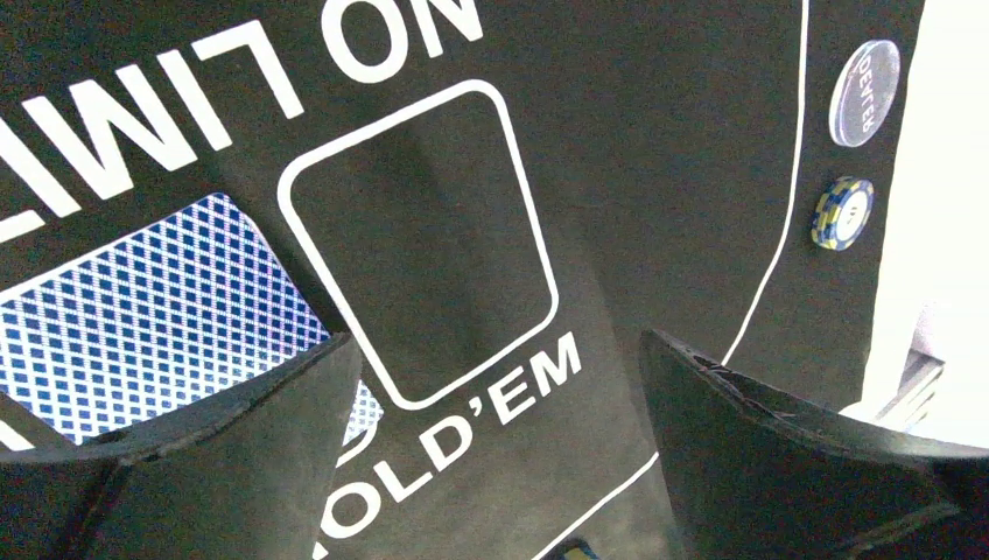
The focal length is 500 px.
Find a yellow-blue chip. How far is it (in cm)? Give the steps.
Location: (842, 210)
Endpoints: (828, 249), (855, 177)
Apparent size = √((855 - 828)² + (249 - 177)²) = 77 px
True size ≈ 4.0 cm
Distance = focal length · true size / apparent size = 500 · 4.0 / 77 = 26.0 cm
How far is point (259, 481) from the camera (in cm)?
9.3
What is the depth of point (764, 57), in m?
0.20
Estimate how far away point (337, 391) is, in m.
0.14
